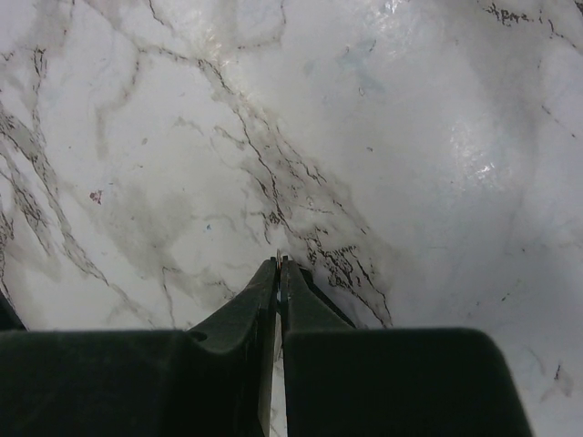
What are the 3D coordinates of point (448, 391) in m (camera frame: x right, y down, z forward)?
(0.013, 0.015, 0.030)

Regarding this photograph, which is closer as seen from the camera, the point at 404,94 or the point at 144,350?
the point at 144,350

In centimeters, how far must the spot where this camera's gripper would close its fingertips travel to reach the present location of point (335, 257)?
2.4

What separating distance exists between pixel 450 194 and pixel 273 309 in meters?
0.078

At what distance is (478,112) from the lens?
0.122 meters

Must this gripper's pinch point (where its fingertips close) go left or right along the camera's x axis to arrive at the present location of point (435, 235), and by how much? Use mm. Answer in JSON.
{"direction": "right", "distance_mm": 60}

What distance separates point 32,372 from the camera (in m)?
0.032

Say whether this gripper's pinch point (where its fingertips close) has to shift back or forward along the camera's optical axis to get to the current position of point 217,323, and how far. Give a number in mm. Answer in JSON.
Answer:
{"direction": "back", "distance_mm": 65}

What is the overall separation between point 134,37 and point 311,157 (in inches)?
3.69

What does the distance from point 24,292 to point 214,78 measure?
18.0 cm

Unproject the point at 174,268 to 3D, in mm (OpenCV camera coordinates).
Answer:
(-59, 24, 177)

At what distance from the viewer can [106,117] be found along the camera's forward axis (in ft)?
0.548

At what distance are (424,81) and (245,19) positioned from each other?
7.2cm

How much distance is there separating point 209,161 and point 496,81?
11.4cm

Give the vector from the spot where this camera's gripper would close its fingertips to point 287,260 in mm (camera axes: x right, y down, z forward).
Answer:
(3, -2, 6)

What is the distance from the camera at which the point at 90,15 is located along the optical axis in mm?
156

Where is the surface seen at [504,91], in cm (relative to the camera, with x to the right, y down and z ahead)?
(7.0, -4.3, 11.9)

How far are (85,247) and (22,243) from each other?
47 millimetres

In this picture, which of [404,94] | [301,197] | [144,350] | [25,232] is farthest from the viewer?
[25,232]

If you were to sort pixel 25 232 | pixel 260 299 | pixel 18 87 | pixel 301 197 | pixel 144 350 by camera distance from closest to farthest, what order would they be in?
pixel 144 350 → pixel 260 299 → pixel 301 197 → pixel 18 87 → pixel 25 232

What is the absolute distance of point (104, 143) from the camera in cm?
17.1

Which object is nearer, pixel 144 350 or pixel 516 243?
pixel 144 350

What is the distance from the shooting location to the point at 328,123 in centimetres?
13.8

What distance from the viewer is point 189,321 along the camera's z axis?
0.182 meters

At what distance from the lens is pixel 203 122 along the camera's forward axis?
0.153 meters

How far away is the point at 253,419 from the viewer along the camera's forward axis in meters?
0.077

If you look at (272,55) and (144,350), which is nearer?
(144,350)
